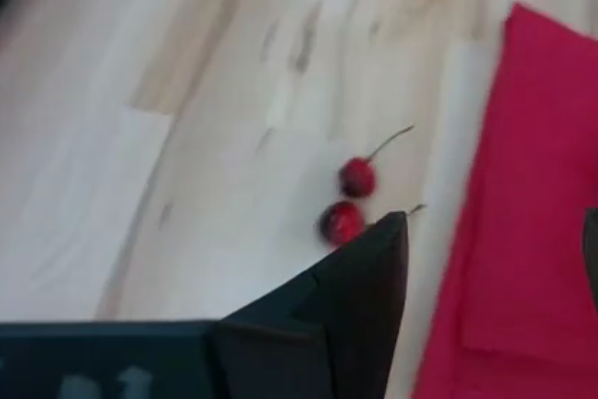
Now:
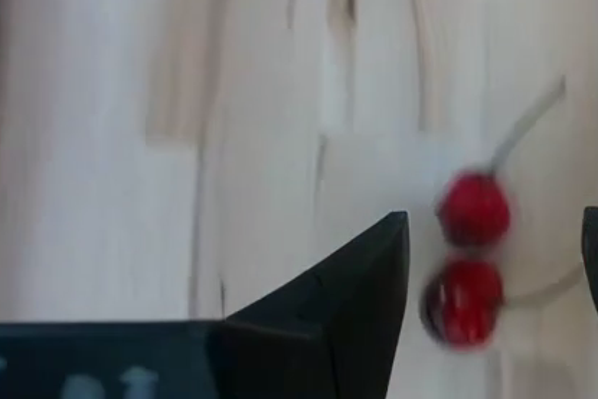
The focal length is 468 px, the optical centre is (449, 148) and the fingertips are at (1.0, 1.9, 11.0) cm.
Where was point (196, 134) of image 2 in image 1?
[175, 110]
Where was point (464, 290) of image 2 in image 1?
[347, 218]
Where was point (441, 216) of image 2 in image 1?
[338, 181]
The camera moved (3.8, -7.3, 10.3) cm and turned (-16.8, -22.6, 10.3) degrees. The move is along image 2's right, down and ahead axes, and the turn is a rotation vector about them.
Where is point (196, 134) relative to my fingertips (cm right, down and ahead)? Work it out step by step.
In image 1: (175, 110)
Lens distortion: small
Without the rotation = (175, 110) rotated by (16.8, 22.6, -10.3) degrees = (364, 10)
Disparity in x = 364 − 196 = 168 px
Pixels from centre = 364 − 449 = -85 px
Depth = (focal length × move right − pixels from centre × move ahead) / disparity = (468 × 3.8 − (-85) × 10.3) / 168 = (1778.4 − (-875.5)) / 168 = 2653.9 / 168 = 15.8 cm
Right of the camera = (x − centre x) × depth / focal length = (196 − 449) × 15.8 / 468 = -8.5 cm
Down from the camera = (y − centre y) × depth / focal length = (134 − 148) × 15.8 / 468 = -0.5 cm
From the fingertips = (right, down, depth) − fingertips = (-8.5, -0.5, 15.8) − (1.0, 1.9, 11.0) = (-9.5, -2.4, 4.8) cm
Would closing now pinch that exact spot? no
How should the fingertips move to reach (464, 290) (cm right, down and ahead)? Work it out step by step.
In image 1: (347, 218)
Lens distortion: small
Without the rotation = (347, 218) rotated by (16.8, 22.6, -10.3) degrees = (536, 79)
Disparity in y = 79 − 290 = -211 px
Pixels from centre = 79 − 148 = -69 px
Depth = (focal length × move down − pixels from centre × move ahead) / disparity = (468 × (-7.3) − (-69) × 10.3) / (-211) = (-3416.4 − (-710.7)) / (-211) = -2705.7 / (-211) = 12.8 cm
Right of the camera = (x − centre x) × depth / focal length = (464 − 449) × 12.8 / 468 = 0.4 cm
Down from the camera = (y − centre y) × depth / focal length = (290 − 148) × 12.8 / 468 = 3.9 cm
From the fingertips = (right, down, depth) − fingertips = (0.4, 3.9, 12.8) − (1.0, 1.9, 11.0) = (-0.6, 2.0, 1.8) cm
Would closing now pinch that exact spot? no
